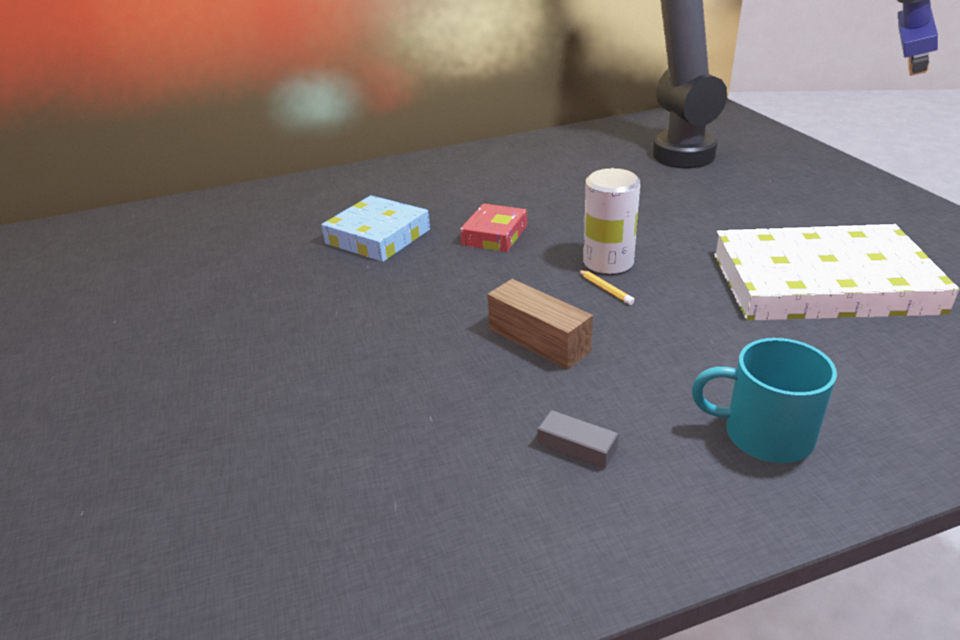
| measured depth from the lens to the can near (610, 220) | 85.7 centimetres. |
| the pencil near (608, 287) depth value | 86.7 centimetres. |
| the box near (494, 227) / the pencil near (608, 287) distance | 19.8 centimetres. |
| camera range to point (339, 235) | 99.3 centimetres. |
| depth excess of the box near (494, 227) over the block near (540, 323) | 22.4 centimetres. |
